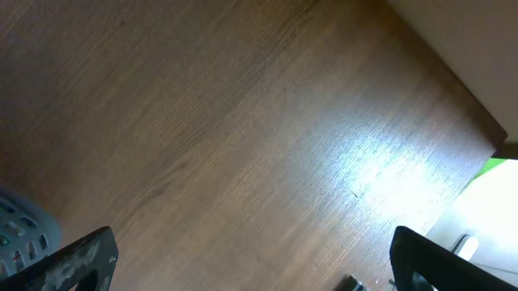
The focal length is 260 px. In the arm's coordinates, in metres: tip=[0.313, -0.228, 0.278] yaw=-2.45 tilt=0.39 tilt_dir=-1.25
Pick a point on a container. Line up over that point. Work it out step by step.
Container: pixel (19, 230)
Spot straight below the gripper: (228, 155)
Gap right in the image ≈ -0.225 m
Gap up in the image ≈ -0.073 m
Image right, in the arm's axes = (cos(yaw), sin(yaw)) = (cos(-2.45), sin(-2.45)) = (-0.770, -0.638)
Image up, in the arm's axes = (-sin(yaw), cos(yaw)) = (0.638, -0.770)
Move = gap right × image right + gap up × image up = -0.225 × (-0.770, -0.638) + (-0.073) × (0.638, -0.770) = (0.127, 0.200) m
Target = tip + move = (0.313, -0.228) + (0.127, 0.200) = (0.440, -0.028) m
Distance to move = √(0.127² + 0.200²) = 0.237 m
Lined up before moving (within 0.02 m)? 0.237 ≥ 0.02, so no
